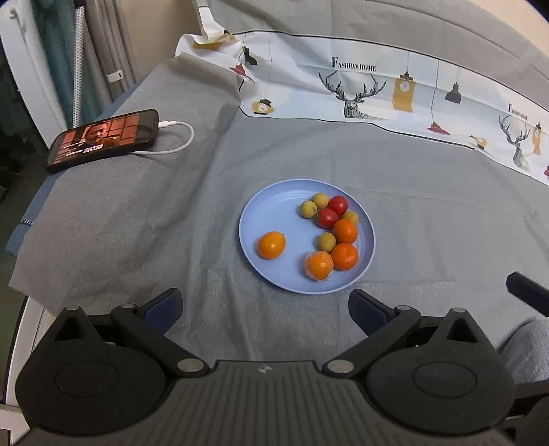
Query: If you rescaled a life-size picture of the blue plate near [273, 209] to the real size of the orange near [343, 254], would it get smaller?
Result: Yes.
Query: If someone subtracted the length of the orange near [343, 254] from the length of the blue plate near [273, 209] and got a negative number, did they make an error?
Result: Yes.
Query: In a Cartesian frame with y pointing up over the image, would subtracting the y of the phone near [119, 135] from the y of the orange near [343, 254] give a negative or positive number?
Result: Negative.
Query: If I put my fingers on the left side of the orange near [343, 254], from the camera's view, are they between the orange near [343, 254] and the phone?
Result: Yes.
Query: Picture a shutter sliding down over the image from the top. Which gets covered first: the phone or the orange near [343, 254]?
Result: The phone.
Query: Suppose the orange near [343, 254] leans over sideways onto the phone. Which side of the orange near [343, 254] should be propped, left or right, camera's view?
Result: Left.
